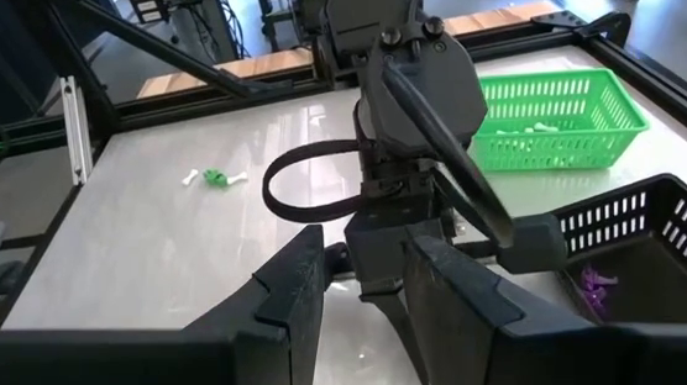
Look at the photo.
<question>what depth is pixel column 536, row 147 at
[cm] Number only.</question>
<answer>39.1</answer>
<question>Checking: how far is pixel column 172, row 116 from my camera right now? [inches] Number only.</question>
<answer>23.9</answer>
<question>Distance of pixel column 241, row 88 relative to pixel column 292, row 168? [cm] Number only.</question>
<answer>18.8</answer>
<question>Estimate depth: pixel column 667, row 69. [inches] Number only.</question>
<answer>74.2</answer>
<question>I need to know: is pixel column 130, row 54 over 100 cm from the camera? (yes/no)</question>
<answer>yes</answer>
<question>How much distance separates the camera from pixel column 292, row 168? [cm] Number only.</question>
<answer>48.5</answer>
